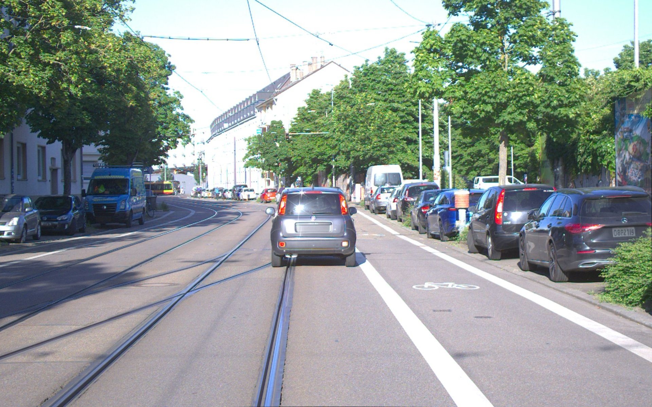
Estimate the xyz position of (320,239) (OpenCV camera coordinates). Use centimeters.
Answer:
(-6, 73, 2107)

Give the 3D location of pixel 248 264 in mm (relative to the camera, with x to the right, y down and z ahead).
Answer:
(-1475, 1276, 22822)

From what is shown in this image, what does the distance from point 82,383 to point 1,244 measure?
24.7 m

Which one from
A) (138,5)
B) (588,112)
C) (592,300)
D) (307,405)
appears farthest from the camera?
(138,5)

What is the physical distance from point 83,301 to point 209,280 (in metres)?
3.92

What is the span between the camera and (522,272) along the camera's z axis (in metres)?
20.7

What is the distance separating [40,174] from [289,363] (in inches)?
1722

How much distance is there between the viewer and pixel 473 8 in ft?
97.4

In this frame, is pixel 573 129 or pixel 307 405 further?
pixel 573 129

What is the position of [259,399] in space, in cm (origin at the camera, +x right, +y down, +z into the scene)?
(-46, 143, 841)

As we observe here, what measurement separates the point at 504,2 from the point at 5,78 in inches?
522

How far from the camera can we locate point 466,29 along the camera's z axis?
27575 mm

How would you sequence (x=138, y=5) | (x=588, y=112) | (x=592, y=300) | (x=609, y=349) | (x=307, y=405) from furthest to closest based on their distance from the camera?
(x=138, y=5) → (x=588, y=112) → (x=592, y=300) → (x=609, y=349) → (x=307, y=405)

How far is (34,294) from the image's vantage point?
1690cm

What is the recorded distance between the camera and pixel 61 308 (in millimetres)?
15164

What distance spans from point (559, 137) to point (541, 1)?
6.71 meters

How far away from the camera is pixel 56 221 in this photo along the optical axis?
41.5m

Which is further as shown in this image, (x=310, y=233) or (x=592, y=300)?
(x=310, y=233)

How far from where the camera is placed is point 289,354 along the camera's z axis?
10536 millimetres

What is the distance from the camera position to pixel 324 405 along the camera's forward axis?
8.17 m

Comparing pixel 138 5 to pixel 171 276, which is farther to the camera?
pixel 138 5

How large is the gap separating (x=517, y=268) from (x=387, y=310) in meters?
7.50

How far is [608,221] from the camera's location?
1703cm
